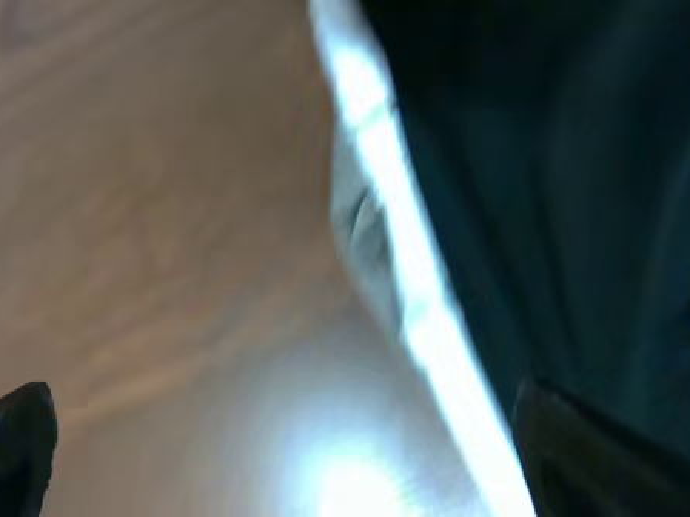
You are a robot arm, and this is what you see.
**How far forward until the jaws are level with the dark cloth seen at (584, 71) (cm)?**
19.1 cm forward.

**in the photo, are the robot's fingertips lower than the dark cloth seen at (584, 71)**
Yes.

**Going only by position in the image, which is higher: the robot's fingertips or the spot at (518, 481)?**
In the image, the robot's fingertips appear higher than the spot at (518, 481).

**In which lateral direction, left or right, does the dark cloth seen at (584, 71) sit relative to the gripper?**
Right, no doubt.

